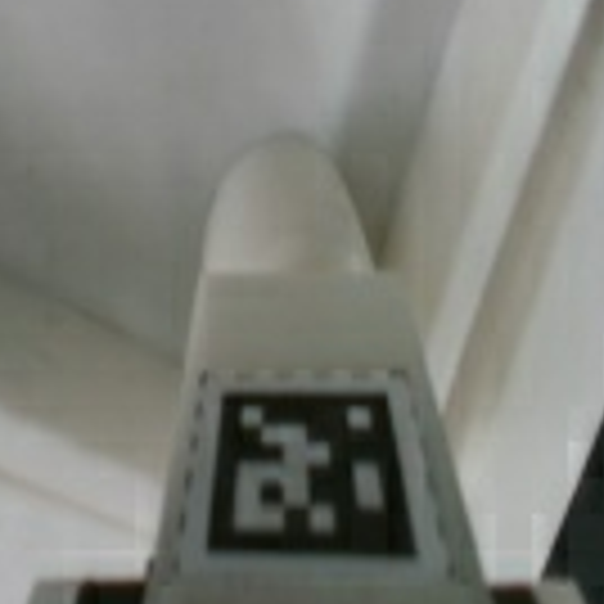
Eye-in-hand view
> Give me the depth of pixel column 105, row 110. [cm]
The camera is 13.3cm from pixel column 105, row 110.
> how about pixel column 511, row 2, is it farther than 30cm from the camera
Nope
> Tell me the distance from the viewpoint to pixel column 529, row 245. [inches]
Looks like 5.1in.
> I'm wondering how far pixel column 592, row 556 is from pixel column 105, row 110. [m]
Roughly 0.136m.
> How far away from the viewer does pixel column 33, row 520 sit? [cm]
That's 12.5cm.
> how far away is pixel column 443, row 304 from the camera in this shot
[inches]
Looks like 5.3in.
